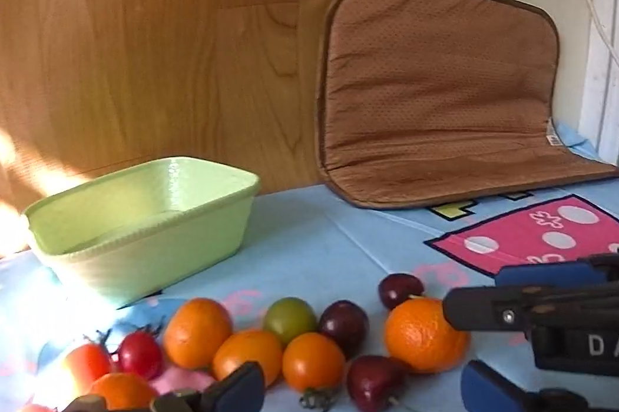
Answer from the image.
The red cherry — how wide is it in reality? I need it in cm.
Approximately 2.5 cm
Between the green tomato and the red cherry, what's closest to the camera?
The red cherry
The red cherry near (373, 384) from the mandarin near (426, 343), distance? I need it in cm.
Approximately 3.0 cm
